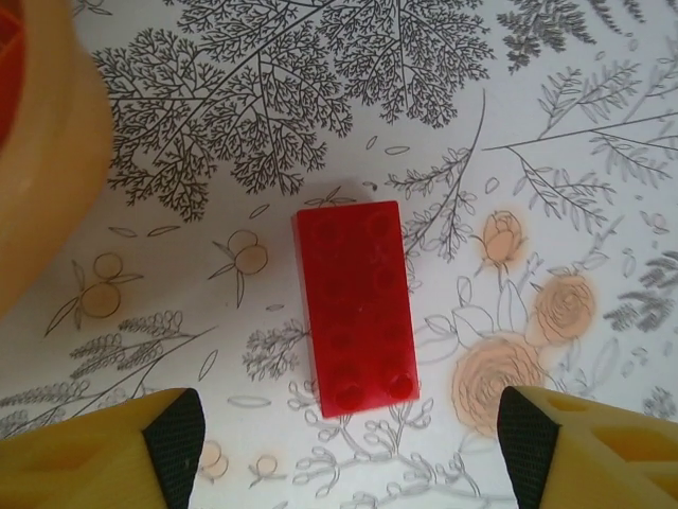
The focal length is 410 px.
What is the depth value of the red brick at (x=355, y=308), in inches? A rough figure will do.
roughly 5 in
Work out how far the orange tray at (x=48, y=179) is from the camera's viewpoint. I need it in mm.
roughly 77 mm
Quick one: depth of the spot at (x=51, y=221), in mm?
roughly 96 mm
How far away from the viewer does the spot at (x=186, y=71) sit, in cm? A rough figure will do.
roughly 13 cm
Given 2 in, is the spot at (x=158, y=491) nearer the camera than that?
no
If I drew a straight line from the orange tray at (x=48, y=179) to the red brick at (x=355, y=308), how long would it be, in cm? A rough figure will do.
roughly 8 cm
